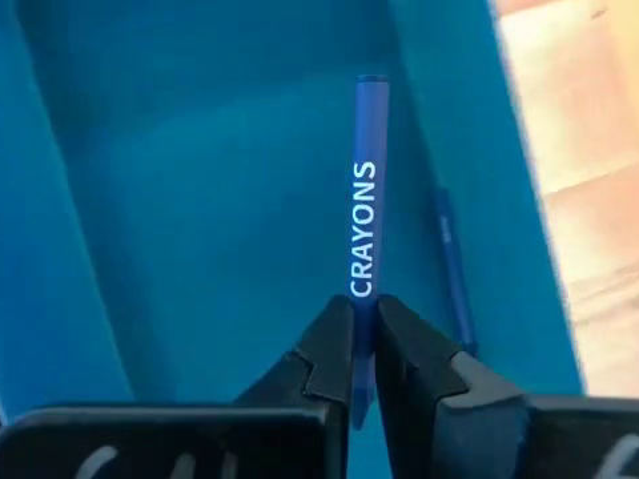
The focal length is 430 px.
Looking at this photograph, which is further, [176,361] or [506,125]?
[176,361]

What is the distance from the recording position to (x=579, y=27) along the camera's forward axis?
0.210 m

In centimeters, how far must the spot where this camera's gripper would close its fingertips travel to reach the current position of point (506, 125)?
8.8

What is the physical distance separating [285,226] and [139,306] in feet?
0.258

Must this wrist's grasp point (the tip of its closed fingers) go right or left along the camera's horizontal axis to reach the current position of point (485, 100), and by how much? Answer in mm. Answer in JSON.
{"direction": "right", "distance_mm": 48}

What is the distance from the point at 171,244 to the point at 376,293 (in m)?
0.136

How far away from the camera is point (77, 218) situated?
0.201 m

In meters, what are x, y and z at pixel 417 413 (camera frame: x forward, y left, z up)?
(0.067, -0.015, -0.027)

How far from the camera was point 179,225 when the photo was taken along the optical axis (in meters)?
0.204

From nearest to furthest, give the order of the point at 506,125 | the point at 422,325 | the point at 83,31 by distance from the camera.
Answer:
the point at 422,325 < the point at 506,125 < the point at 83,31

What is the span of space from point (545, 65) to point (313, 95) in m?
0.115

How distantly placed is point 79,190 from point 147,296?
0.190 ft

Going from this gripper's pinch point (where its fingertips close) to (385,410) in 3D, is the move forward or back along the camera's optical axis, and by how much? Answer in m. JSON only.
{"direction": "back", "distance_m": 0.025}

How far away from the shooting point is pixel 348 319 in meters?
0.088

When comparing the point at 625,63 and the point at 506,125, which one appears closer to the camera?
the point at 506,125

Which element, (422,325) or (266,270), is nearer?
(422,325)

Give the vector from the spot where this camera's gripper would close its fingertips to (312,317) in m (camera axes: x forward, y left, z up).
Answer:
(0.099, 0.015, -0.018)

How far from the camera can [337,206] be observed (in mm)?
207

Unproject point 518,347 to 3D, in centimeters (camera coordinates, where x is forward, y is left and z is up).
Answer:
(17.8, -8.3, -4.5)

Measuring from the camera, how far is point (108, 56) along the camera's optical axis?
19.9cm

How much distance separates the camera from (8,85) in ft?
0.598

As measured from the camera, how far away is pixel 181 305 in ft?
0.673

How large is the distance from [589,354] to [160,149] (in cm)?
23.6

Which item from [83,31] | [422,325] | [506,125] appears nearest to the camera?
[422,325]

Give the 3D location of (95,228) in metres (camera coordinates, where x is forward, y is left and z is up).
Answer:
(0.202, 0.104, 0.005)

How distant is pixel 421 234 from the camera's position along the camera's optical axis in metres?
0.209

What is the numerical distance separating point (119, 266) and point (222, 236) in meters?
0.050
